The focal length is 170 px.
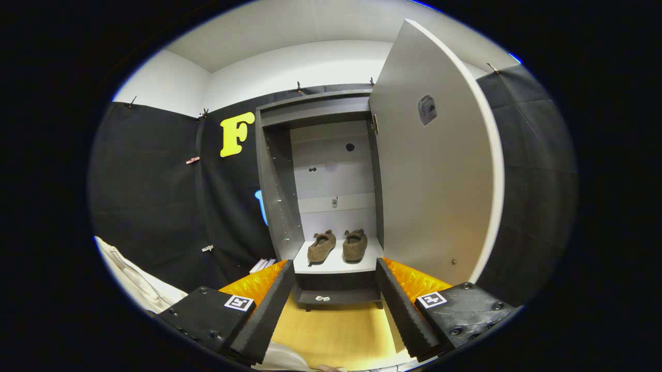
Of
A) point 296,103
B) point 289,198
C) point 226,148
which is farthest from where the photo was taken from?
point 226,148

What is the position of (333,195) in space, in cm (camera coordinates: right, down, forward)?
(-0.7, 1.2, 75.2)

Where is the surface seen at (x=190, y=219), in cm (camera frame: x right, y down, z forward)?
(-95.0, 20.5, 80.1)

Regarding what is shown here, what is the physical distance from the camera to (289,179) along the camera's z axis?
685 millimetres

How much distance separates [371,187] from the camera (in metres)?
0.73

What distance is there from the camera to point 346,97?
43.4 cm

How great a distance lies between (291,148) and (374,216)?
52.0 cm

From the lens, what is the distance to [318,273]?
0.50m

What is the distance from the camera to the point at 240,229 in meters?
0.95

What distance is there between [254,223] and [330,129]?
0.78m

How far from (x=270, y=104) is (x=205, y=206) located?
940mm

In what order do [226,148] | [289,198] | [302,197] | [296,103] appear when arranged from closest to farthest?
1. [296,103]
2. [289,198]
3. [302,197]
4. [226,148]

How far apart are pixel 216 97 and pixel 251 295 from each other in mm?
1620

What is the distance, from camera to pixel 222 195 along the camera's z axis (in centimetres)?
93.2

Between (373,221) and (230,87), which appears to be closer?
(373,221)

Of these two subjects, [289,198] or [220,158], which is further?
[220,158]

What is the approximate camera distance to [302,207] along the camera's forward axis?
773mm

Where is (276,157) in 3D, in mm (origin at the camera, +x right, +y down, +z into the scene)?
(-209, -144, 572)

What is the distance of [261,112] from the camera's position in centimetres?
45.7

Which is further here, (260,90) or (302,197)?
(260,90)

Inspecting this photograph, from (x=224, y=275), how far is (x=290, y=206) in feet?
3.15

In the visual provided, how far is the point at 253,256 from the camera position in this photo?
992 mm

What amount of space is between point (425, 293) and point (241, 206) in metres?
1.10
